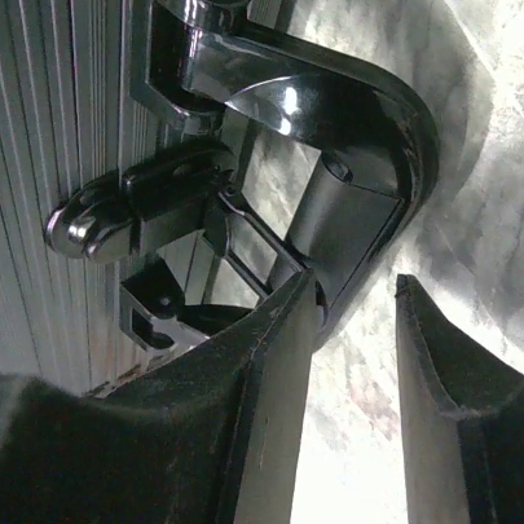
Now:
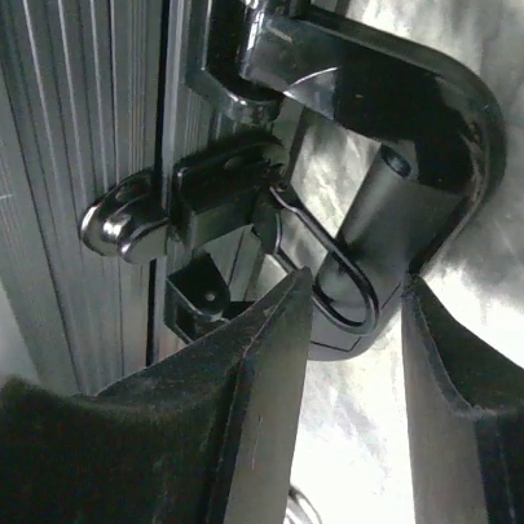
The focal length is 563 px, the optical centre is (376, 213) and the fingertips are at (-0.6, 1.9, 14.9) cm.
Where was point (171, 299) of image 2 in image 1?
[126, 304]
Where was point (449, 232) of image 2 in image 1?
[391, 232]
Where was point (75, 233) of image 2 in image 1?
[41, 237]
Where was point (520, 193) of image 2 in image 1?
[455, 194]
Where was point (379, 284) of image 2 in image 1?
[327, 283]
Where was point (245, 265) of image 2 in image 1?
[200, 269]
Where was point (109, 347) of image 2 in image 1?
[73, 349]
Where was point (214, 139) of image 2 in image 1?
[161, 148]
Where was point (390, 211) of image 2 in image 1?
[334, 214]
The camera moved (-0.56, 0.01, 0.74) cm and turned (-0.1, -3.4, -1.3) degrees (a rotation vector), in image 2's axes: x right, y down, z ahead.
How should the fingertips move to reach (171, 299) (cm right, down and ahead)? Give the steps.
Same point in image 1: (126, 304)
Lens distortion: small
Corrected for the turn = (126, 304) rotated by (0.1, 3.4, 1.3) degrees = (163, 296)
Disparity in x = 163 - 171 = -8 px, too small to triangulate
Estimated depth ≈ 18.2 cm
Right of the camera = (x - centre x) · depth / focal length = (171 - 376) · 18.2 / 563 = -6.6 cm
Down from the camera = (y - centre y) · depth / focal length = (299 - 213) · 18.2 / 563 = 2.8 cm
From the fingertips = (right, down, depth) - fingertips = (-6.6, 2.8, 18.2) - (-0.6, 1.9, 14.9) = (-6.0, 0.9, 3.3) cm
Between the fingers? no
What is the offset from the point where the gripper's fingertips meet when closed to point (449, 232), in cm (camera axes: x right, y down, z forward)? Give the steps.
Same point in image 1: (391, 232)
Lens distortion: small
Corrected for the turn = (391, 232) rotated by (0.1, 3.4, 1.3) degrees = (424, 232)
Disparity in x = 424 - 449 = -25 px
Pixels from centre = 424 - 376 = 48 px
Depth = (focal length · move right - pixels from centre · move ahead) / disparity = (563 · (-0.56) - 48 · 0.74) / (-25) = (-315.28 - 35.52) / (-25) = -350.8 / (-25) = 14.0 cm
Right of the camera = (x - centre x) · depth / focal length = (449 - 376) · 14.0 / 563 = 1.8 cm
Down from the camera = (y - centre y) · depth / focal length = (232 - 213) · 14.0 / 563 = 0.5 cm
From the fingertips = (right, down, depth) - fingertips = (1.8, 0.5, 14.0) - (-0.6, 1.9, 14.9) = (2.4, -1.4, -0.9) cm
Between the fingers? maybe
